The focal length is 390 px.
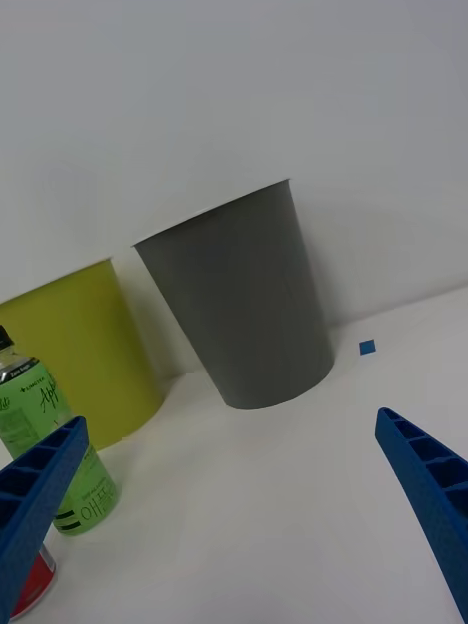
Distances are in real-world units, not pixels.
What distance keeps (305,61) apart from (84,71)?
0.30 m

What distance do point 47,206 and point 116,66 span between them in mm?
230

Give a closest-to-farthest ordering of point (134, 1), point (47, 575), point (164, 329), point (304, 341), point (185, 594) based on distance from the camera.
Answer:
point (185, 594) < point (47, 575) < point (304, 341) < point (134, 1) < point (164, 329)

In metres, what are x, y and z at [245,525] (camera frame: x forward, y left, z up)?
(0.296, -0.009, -0.162)

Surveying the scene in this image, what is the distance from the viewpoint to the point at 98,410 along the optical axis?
1.680 feet

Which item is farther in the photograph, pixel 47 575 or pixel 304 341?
pixel 304 341

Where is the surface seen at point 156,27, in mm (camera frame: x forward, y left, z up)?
(501, 101, 370)

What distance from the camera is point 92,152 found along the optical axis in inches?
22.43

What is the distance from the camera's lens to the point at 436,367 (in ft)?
1.27

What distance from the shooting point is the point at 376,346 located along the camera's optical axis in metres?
0.48

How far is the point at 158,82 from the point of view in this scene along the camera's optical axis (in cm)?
52.3

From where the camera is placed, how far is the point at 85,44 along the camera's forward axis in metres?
0.52

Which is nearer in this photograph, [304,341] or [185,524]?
[185,524]

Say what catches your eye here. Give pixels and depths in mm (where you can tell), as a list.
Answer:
- gray bin (244, 300): 411 mm
- small red can (33, 579)
- light green bin (83, 338): 494 mm

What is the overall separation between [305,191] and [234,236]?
204 millimetres

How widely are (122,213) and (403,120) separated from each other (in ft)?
1.34

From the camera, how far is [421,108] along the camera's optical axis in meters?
0.48

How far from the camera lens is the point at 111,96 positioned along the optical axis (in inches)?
21.23
